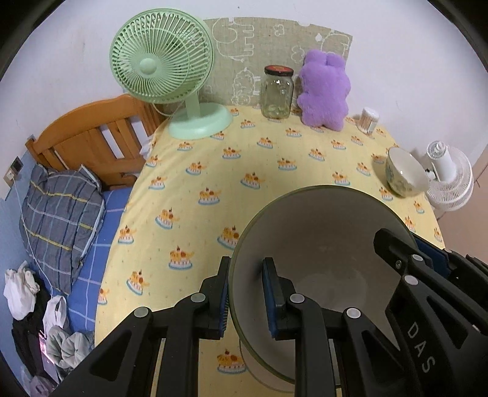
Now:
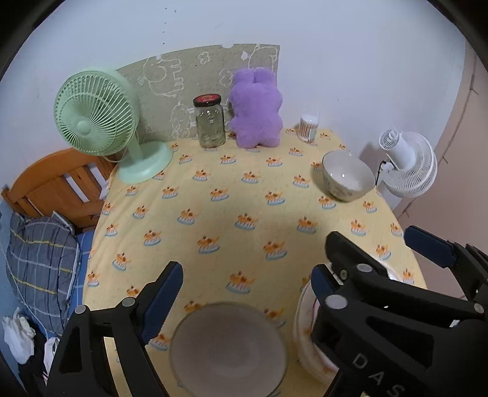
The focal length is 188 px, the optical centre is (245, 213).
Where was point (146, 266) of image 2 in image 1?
[199, 227]
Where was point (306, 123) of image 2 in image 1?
[368, 115]
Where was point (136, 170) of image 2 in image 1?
[191, 126]
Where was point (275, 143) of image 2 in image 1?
[339, 127]
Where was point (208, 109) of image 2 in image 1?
[279, 79]
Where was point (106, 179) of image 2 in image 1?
[149, 135]
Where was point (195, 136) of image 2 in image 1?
[256, 105]
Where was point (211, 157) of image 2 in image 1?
[276, 127]
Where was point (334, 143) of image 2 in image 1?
[389, 141]
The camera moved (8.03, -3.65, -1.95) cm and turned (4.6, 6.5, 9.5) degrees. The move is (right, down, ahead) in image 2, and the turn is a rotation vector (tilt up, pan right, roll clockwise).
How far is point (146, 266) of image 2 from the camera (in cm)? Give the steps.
Match in image 1: (199, 227)
Lens distortion: too large to triangulate
Estimated depth ≈ 29.2 cm
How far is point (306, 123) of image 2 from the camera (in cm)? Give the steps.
Match in image 1: (368, 115)
Lens distortion: too large to triangulate
Estimated depth ≈ 46.7 cm
